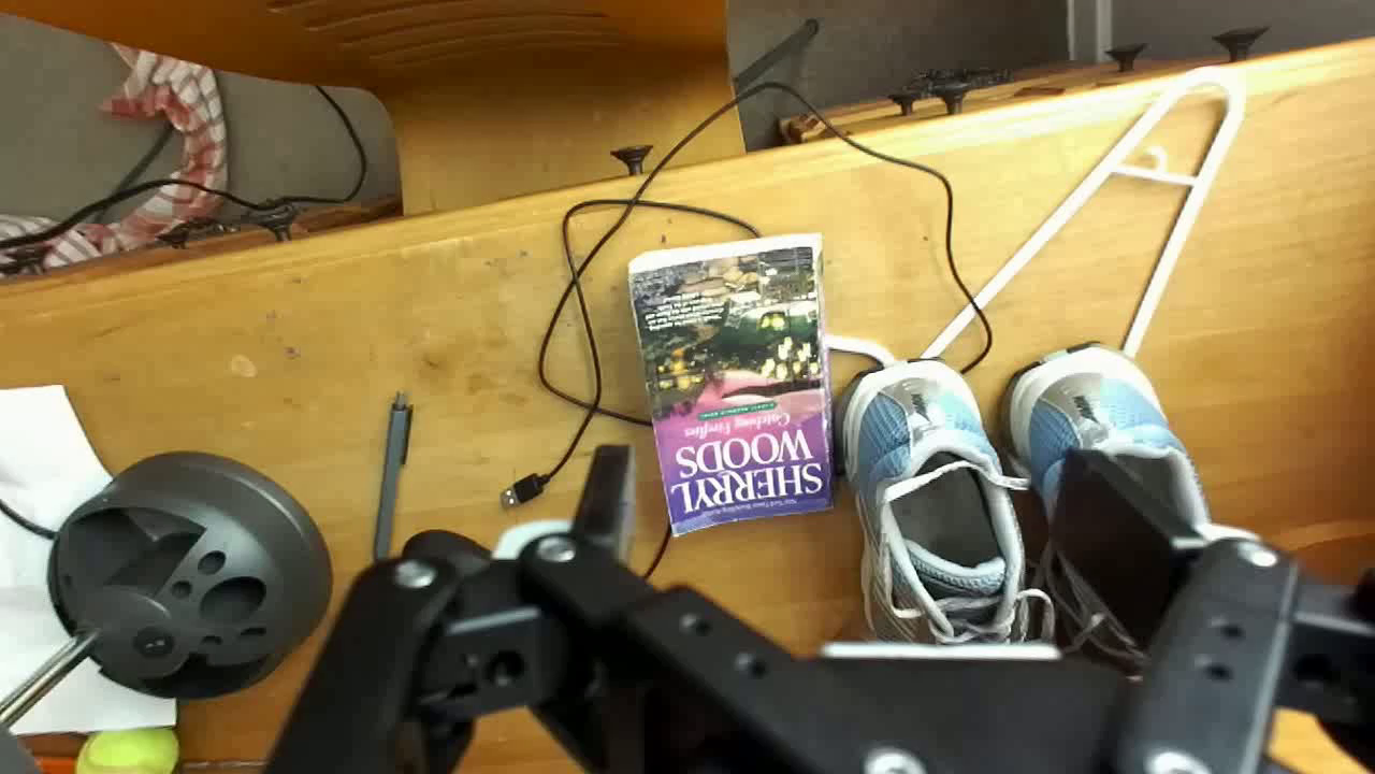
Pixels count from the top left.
(1) Which is the more faraway one, the slim grey pen @ (399, 417) or the purple paperback book @ (723, 297)?
Solution: the slim grey pen
(2) How wide does the hand have to open to take the purple paperback book @ (723, 297)? Give it in centimeters. Round it. Say it as you would aloud.
Solution: ten centimetres
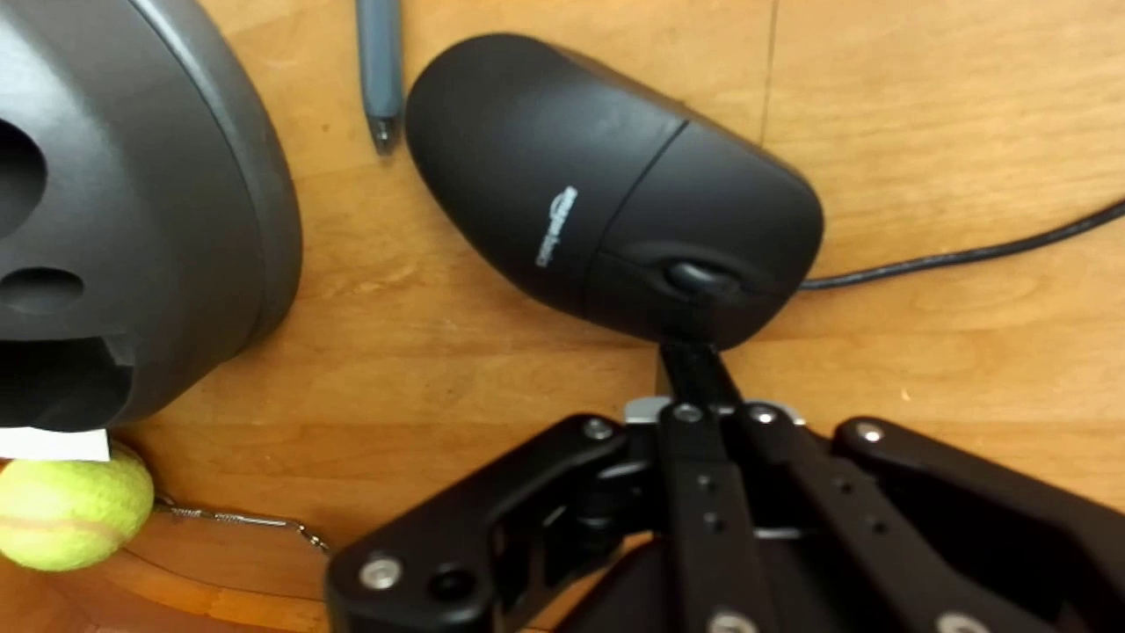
(3) Which is the more faraway one, the grey pen @ (384, 115) or the tennis ball @ (76, 504)?
Solution: the tennis ball
(4) How wide does the hand have to open to take the black mouse @ (646, 222)? Give it in centimeters. Round it. Say it as you would aloud.
Solution: six centimetres
